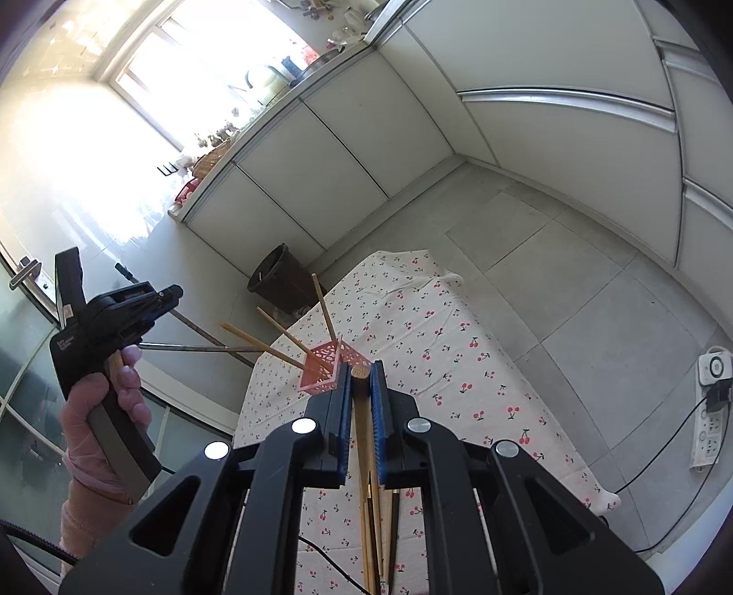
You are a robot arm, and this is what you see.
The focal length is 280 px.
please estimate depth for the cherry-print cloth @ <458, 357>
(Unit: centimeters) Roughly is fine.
37 centimetres.

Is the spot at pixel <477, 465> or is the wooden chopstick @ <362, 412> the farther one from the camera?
The wooden chopstick @ <362, 412>.

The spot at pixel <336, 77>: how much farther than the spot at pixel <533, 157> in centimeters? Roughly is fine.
28 centimetres.

